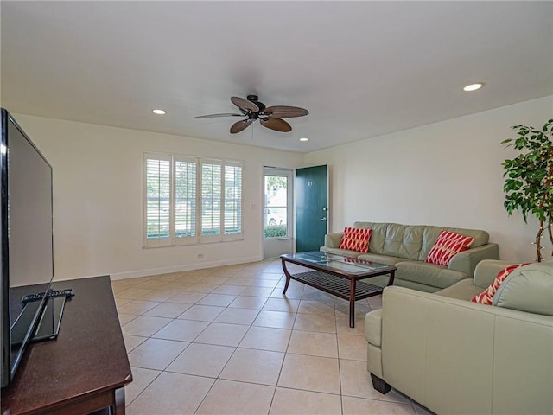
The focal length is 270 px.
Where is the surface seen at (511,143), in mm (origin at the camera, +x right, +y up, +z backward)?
(2726, 735, -3176)

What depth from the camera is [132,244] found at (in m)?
4.39

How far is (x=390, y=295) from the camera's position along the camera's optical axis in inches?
63.4

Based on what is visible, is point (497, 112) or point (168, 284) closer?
point (497, 112)

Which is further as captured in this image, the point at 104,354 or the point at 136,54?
the point at 136,54

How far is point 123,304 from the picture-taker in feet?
10.6

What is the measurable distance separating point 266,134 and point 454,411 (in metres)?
4.04

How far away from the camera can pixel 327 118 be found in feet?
12.2

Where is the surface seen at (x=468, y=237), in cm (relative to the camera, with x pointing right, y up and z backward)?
(234, -36, -334)

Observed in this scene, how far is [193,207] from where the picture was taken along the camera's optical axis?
4.95 m

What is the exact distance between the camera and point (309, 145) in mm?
5504

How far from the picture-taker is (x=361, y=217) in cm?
507

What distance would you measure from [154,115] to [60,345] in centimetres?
320

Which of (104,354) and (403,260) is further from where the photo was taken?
(403,260)

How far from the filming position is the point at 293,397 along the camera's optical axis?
1.69 meters

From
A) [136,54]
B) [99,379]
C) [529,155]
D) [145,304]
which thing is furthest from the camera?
[145,304]

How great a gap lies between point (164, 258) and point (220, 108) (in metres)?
2.77

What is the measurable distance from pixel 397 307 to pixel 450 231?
2.61m

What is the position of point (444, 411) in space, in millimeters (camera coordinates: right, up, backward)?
(850, -1029, -1388)

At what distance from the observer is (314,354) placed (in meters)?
2.17

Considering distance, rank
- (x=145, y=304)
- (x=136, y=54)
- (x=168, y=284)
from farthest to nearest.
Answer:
(x=168, y=284) → (x=145, y=304) → (x=136, y=54)

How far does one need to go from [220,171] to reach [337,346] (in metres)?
3.81

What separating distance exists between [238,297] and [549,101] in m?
4.15
